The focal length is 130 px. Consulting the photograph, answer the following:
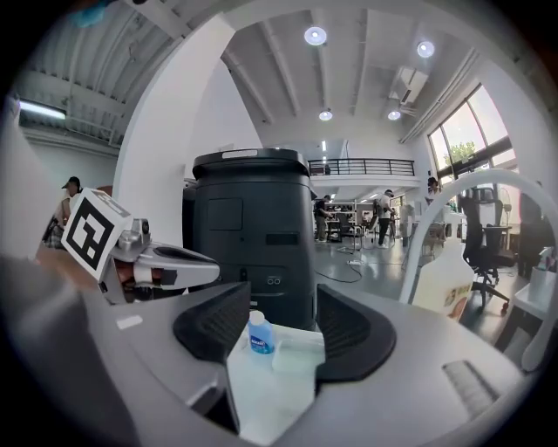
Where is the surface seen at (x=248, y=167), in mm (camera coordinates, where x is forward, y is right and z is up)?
(469, -127, 201)

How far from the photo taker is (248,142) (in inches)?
102.64

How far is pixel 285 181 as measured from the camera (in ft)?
1.61

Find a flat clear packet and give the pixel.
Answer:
(297,346)

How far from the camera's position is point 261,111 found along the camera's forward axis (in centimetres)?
460.9

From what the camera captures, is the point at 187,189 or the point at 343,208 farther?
the point at 343,208

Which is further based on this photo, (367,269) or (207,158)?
(367,269)

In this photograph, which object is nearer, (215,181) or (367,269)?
(215,181)

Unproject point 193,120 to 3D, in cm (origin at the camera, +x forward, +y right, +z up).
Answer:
(44.6, -40.4, 45.3)

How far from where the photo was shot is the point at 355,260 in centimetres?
244.1

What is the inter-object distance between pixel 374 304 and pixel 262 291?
19.46 inches

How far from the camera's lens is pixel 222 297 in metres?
0.07

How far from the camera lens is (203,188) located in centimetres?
50.2

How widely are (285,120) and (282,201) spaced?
6.40 m

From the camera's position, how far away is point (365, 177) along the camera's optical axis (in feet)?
15.41

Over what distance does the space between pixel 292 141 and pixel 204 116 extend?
475.0 centimetres

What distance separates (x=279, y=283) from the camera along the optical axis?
0.47 meters

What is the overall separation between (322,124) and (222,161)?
6.09 m
